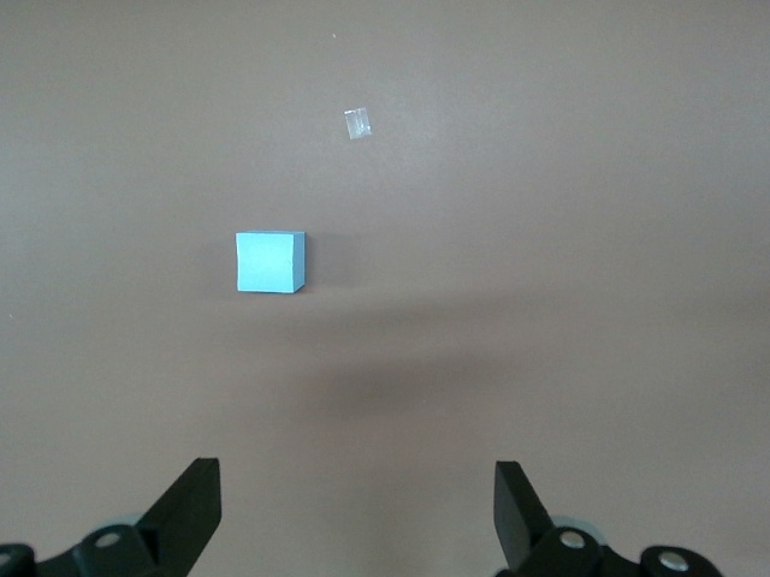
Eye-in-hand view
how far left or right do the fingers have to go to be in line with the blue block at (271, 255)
11.1 cm left

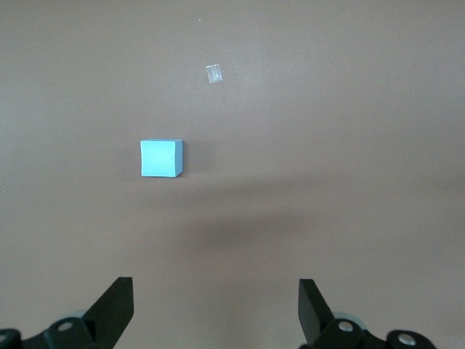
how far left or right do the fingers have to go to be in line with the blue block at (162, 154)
11.3 cm left

